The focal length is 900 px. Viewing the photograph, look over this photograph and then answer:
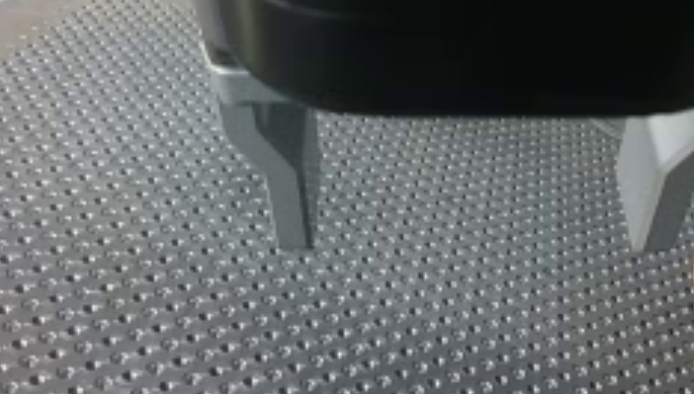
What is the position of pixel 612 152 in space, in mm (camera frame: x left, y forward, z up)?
(-252, 843, 42)

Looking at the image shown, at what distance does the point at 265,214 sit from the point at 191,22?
1.043 ft

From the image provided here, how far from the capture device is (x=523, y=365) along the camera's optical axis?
558mm

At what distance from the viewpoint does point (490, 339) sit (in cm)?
57.4

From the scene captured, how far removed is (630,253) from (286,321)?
0.978ft

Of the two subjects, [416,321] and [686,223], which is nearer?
[416,321]

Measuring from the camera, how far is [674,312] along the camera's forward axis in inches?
25.18

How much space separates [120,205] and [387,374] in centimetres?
21.5

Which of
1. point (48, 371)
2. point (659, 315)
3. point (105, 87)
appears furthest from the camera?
point (105, 87)

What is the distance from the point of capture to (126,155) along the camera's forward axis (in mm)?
660

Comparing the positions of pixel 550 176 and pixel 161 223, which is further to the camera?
pixel 550 176

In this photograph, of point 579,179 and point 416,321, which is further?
point 579,179

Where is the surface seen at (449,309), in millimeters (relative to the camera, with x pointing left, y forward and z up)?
(-67, 590, -74)

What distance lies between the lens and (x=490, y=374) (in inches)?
21.44

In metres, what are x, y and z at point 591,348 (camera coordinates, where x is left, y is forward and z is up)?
(-0.161, 0.587, -0.100)

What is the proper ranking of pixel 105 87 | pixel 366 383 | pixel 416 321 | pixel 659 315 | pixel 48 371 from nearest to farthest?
pixel 48 371 → pixel 366 383 → pixel 416 321 → pixel 659 315 → pixel 105 87

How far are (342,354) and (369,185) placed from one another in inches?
7.65

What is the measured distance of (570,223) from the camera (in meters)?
0.713

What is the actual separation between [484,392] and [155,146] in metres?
0.308

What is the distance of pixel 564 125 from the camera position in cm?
87.0

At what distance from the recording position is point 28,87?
0.710 metres

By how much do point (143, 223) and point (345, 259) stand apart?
13.4cm

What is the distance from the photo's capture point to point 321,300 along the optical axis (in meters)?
0.570
